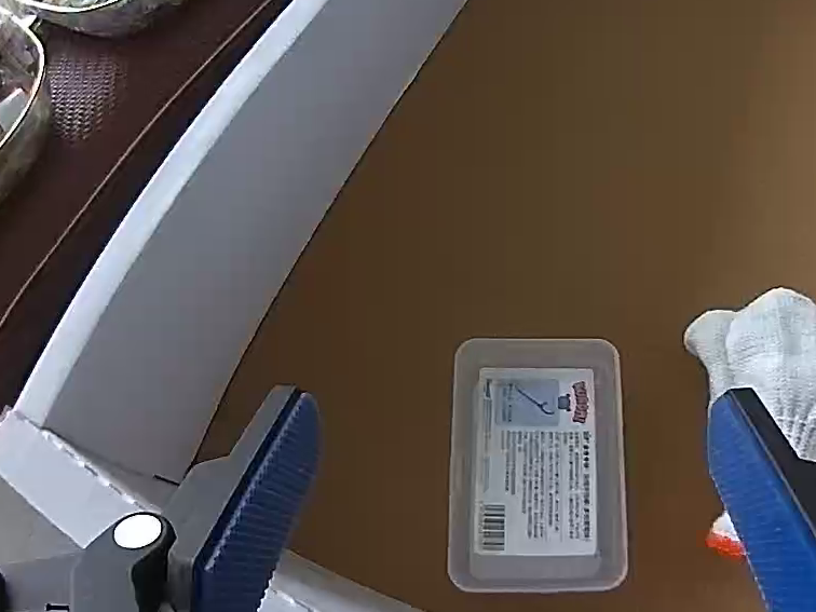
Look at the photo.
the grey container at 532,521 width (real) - 5.8 cm
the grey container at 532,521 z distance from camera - 20.1 cm
